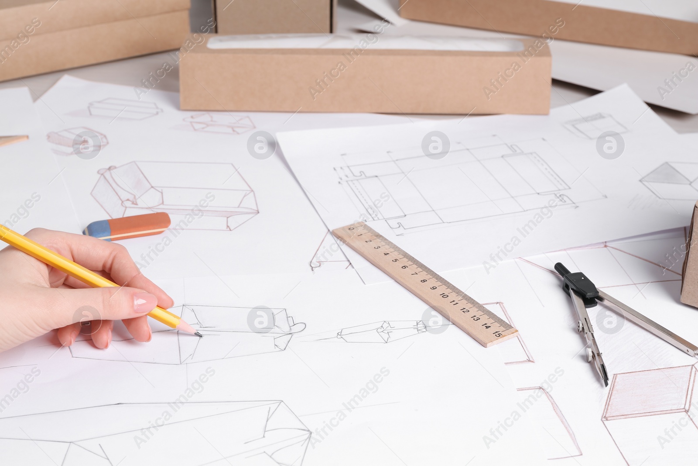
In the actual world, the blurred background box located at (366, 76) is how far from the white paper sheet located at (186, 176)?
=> 0.188 m.
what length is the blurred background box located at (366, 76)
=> 0.319 m.
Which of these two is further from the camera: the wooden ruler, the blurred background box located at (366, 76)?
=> The blurred background box.
